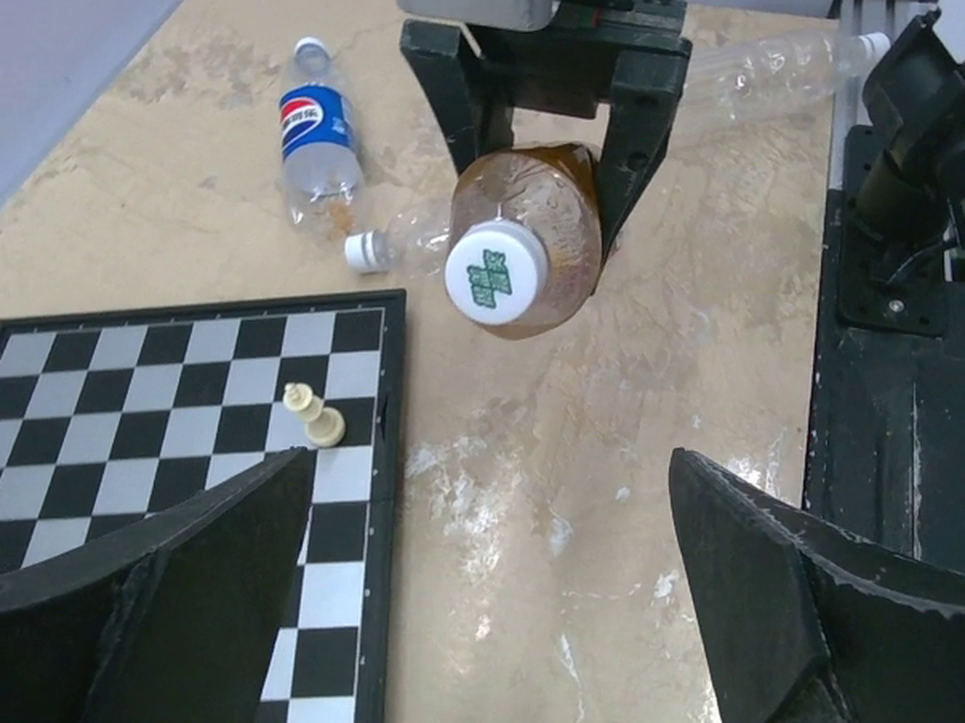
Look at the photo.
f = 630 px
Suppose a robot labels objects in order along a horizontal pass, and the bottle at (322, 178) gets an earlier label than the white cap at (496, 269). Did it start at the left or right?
Left
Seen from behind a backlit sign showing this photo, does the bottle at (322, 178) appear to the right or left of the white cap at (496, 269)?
Right
